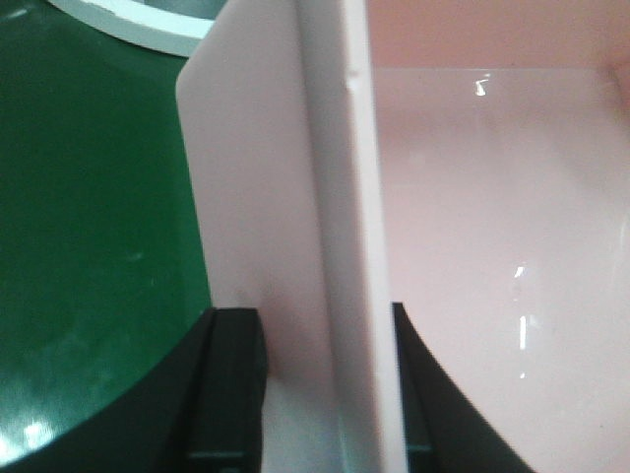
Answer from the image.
depth reading for the wall at 286,198 - 4.2 in.
the point at 279,242 camera depth - 4.4 in.
camera depth of the point at 94,350 - 13.8 in.
closer to viewer the point at 157,416 vs the point at 226,318 - The point at 157,416.
extra camera distance the point at 477,103 compared to the point at 363,360 - 6.7 in.
lens-to-point at 428,257 distance - 9.1 in.
